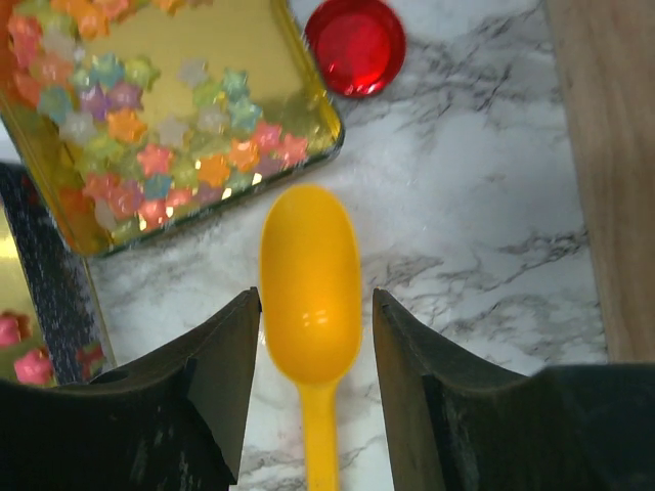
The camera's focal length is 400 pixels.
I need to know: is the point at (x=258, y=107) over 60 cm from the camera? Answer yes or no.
No.
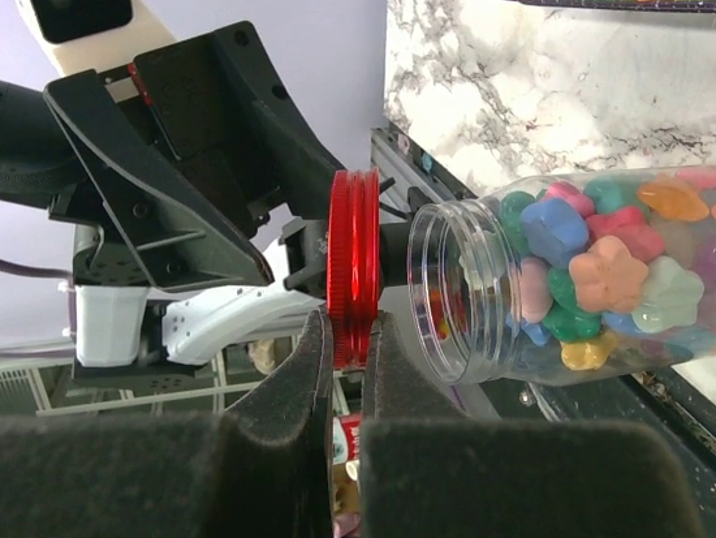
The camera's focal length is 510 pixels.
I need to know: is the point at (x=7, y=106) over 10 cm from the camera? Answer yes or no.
Yes.
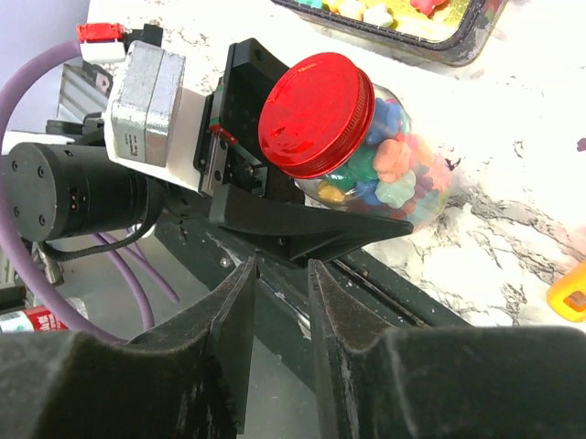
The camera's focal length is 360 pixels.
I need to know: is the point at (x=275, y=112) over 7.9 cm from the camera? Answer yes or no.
Yes.
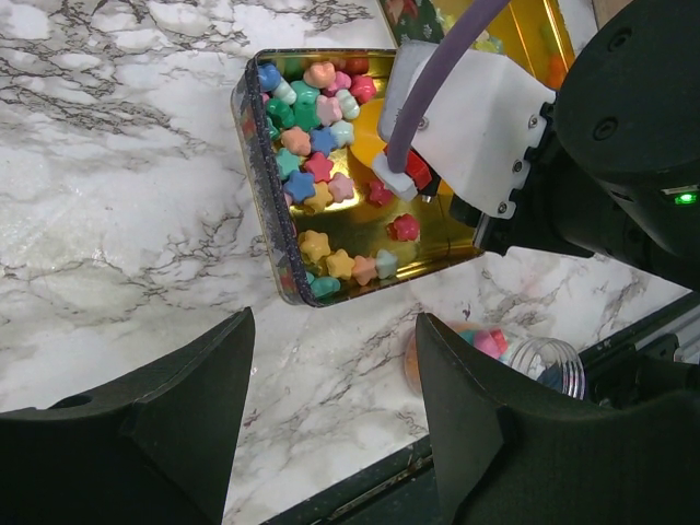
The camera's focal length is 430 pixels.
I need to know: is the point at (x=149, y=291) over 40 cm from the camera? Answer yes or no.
No.
